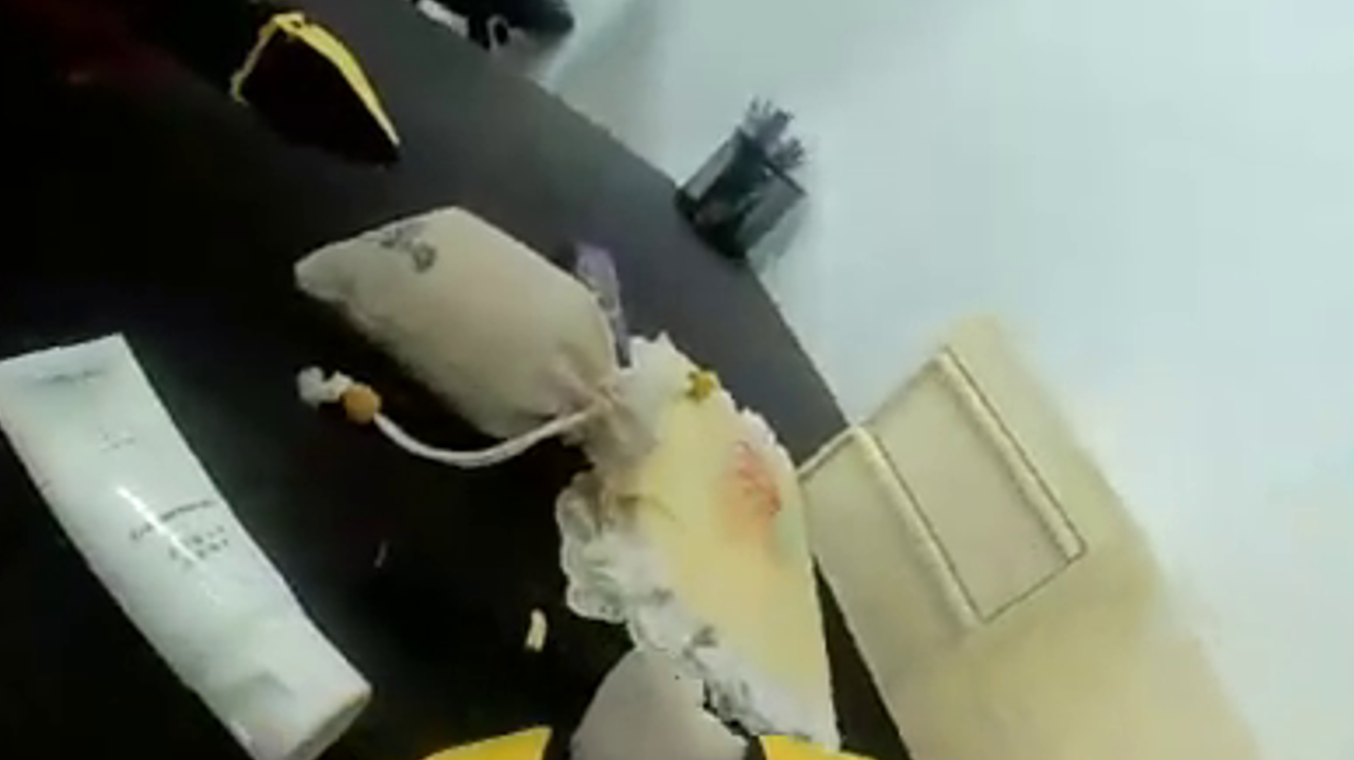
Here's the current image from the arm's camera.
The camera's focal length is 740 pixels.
Input: How big is the small beige fabric sachet located at <460, 302> along its longest side? Tell me briefly.
Output: End to end, the small beige fabric sachet located at <460, 302> spans about 8.9cm.
Input: What's the z-distance of the small beige fabric sachet located at <460, 302> from the camera? Tell me briefly.
Output: The small beige fabric sachet located at <460, 302> is at a depth of 22.3cm.
